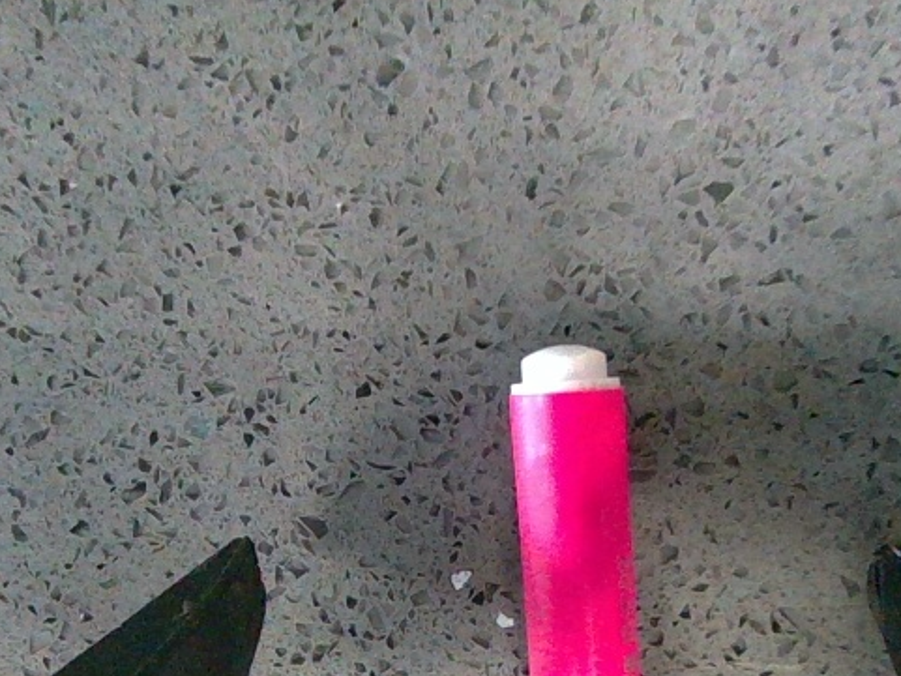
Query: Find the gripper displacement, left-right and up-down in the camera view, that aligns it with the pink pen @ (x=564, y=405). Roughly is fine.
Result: Right 0 cm and up 2 cm.
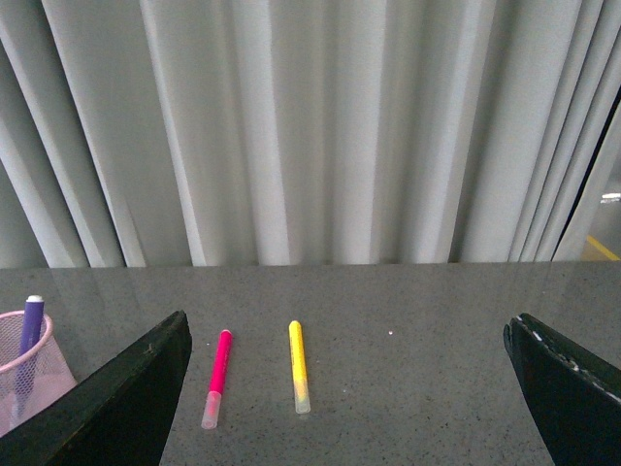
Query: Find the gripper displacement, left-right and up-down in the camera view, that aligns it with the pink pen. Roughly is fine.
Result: Left 11 cm and down 29 cm.
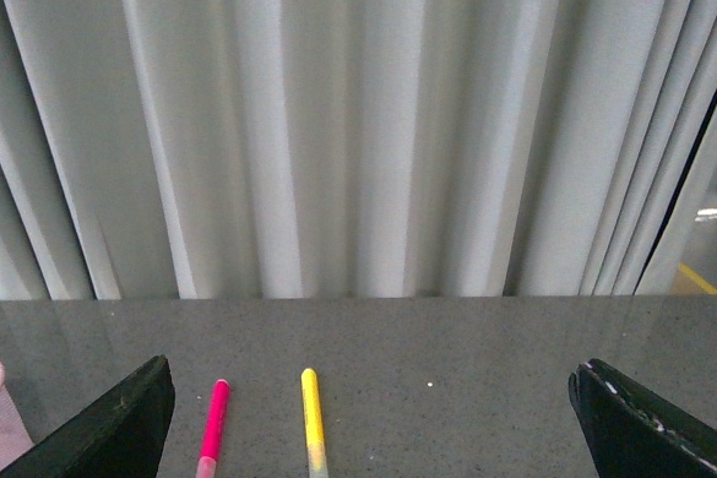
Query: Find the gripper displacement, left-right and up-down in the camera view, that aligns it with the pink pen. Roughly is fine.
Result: Left 11 cm and down 29 cm.
